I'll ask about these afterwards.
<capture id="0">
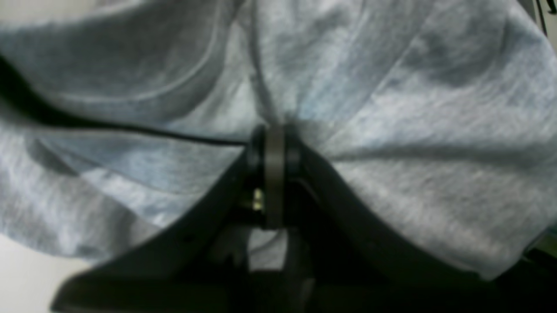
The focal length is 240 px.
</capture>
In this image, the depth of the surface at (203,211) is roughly 2.7 inches.
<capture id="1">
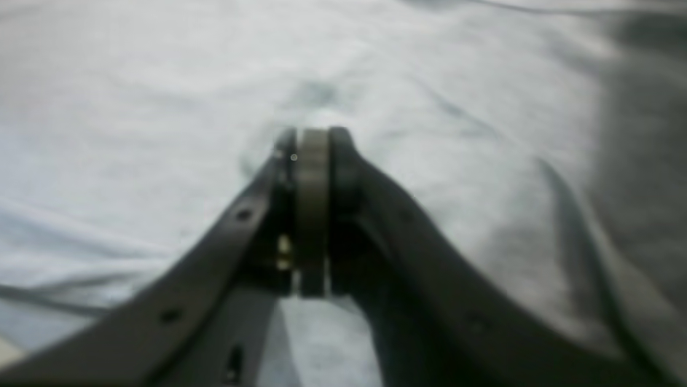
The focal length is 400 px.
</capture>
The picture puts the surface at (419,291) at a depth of 2.6 inches.
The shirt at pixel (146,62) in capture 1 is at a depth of 10.8 inches.
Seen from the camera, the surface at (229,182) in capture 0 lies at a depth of 3.2 inches.
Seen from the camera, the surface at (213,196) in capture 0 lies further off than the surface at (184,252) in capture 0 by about 0.9 inches.
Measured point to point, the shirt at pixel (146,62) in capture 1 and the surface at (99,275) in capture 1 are 5.9 inches apart.
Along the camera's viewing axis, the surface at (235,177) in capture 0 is 3.4 inches out.
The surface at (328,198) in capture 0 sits 2.8 inches from the camera.
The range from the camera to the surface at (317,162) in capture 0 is 3.5 inches.
